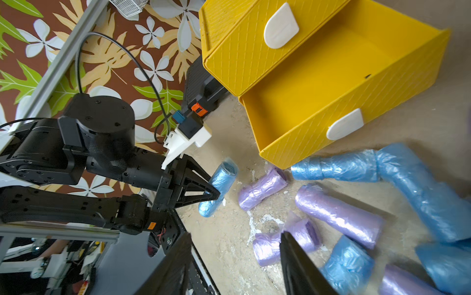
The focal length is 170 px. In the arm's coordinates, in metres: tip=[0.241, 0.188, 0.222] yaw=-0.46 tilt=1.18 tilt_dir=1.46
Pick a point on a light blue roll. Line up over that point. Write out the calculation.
Light blue roll: pixel (347, 269)
Spot straight below the gripper: (327, 256)
Offset right in the picture ≈ 0.021 m
Offset up in the picture ≈ -0.014 m
Picture right, in the arm's axes = (cos(yaw), sin(yaw)) = (cos(-0.46), sin(-0.46)) = (0.896, -0.444)
Picture up, in the arm's axes = (-sin(yaw), cos(yaw)) = (0.444, 0.896)
Move = offset right · picture right + offset up · picture up = 0.021 · (0.896, -0.444) + (-0.014) · (0.444, 0.896) = (0.013, -0.022) m
New position = tip + move = (0.241, 0.188) + (0.013, -0.022) = (0.254, 0.166) m
Distance to move = √(0.013² + (-0.022)²) = 0.026 m
Lined up to begin with (within 0.02 m)? 0.026 ≥ 0.02, so no
